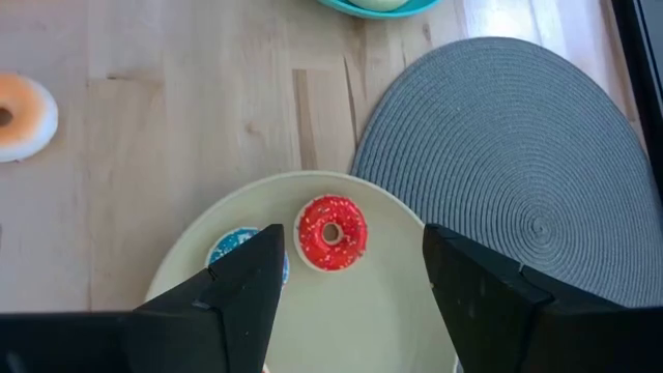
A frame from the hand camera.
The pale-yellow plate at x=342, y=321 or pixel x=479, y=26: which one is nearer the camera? pale-yellow plate at x=342, y=321
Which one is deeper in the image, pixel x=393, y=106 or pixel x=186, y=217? pixel x=393, y=106
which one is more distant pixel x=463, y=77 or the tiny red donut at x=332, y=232 pixel x=463, y=77
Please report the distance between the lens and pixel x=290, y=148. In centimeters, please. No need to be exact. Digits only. 24
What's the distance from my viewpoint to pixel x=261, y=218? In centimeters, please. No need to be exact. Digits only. 22
